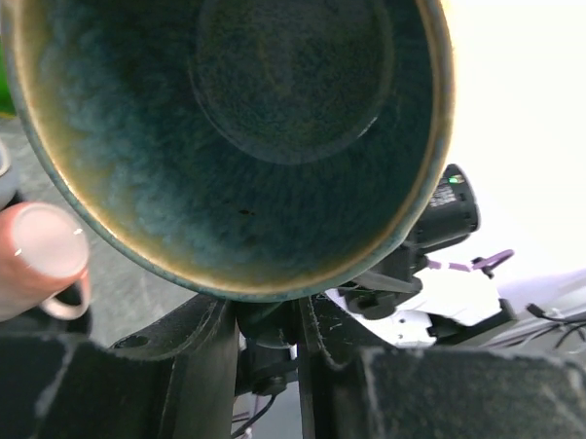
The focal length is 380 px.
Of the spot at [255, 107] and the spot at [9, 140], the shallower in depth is the spot at [255, 107].
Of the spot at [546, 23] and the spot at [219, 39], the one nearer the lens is the spot at [219, 39].
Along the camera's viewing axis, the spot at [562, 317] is 71 cm out.
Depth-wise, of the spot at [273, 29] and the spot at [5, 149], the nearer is the spot at [273, 29].
